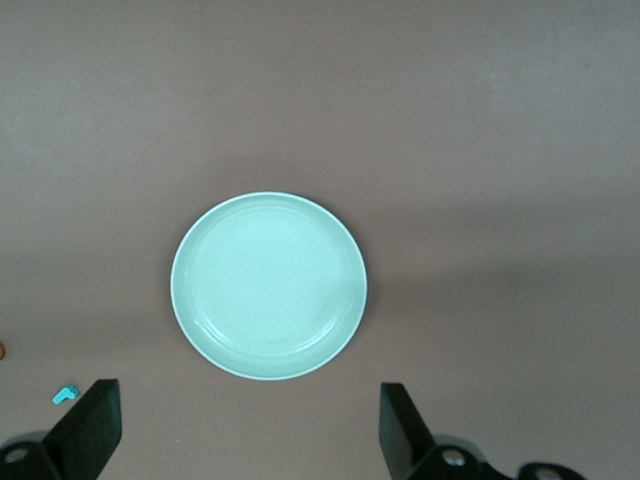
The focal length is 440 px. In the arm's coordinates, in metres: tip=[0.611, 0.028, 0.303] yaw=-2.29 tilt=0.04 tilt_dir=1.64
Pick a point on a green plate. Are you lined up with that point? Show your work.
Green plate: at (270, 286)
Where the gripper would land: (279, 245)
Offset right in the picture ≈ -0.009 m
Offset up in the picture ≈ -0.044 m
Picture right, in the arm's axes = (cos(yaw), sin(yaw)) = (cos(-2.29), sin(-2.29)) = (-0.659, -0.752)
Picture up, in the arm's axes = (-sin(yaw), cos(yaw)) = (0.752, -0.659)
Move = offset right × picture right + offset up × picture up = -0.009 × (-0.659, -0.752) + (-0.044) × (0.752, -0.659) = (-0.027, 0.036) m
Target = tip + move = (0.611, 0.028) + (-0.027, 0.036) = (0.584, 0.064) m
Length of the move = √((-0.027)² + 0.036²) = 0.045 m
Lined up (within 0.02 m)? 0.045 ≥ 0.02, so no
